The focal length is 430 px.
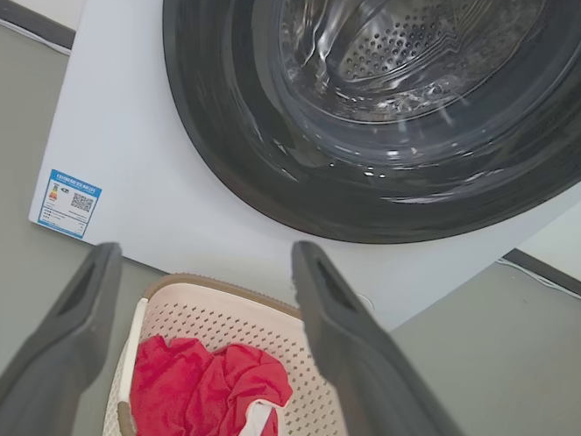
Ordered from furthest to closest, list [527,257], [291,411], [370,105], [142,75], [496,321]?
[527,257] > [496,321] > [291,411] > [370,105] > [142,75]

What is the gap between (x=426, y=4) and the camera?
0.428m

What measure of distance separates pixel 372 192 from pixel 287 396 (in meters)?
0.266

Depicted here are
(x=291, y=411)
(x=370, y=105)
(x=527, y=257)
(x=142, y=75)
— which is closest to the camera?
(x=142, y=75)

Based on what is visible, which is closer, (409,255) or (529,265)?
(409,255)

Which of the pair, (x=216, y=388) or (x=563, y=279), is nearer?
(x=216, y=388)

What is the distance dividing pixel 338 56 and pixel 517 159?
0.226 metres

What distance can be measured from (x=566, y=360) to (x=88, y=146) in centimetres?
122.0

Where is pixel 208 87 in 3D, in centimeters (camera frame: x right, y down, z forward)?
(-8.1, -12.9, 41.1)

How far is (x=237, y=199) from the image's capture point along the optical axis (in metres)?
0.537

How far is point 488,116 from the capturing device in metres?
0.502

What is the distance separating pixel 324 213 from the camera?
53.4 cm

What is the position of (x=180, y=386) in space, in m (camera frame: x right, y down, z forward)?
(-0.136, 0.209, 0.527)

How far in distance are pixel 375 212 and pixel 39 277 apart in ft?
1.472

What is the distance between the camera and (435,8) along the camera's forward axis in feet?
1.416

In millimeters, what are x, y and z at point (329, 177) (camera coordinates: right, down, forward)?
(44, -47, 512)

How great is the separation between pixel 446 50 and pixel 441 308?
0.693m

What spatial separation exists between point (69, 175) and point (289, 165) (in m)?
0.275

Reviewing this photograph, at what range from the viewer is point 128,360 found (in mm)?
387

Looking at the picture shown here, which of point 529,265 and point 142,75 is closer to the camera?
point 142,75

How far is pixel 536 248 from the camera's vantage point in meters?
1.293

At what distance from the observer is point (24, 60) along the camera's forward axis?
80.6cm

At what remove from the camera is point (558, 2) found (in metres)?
0.425
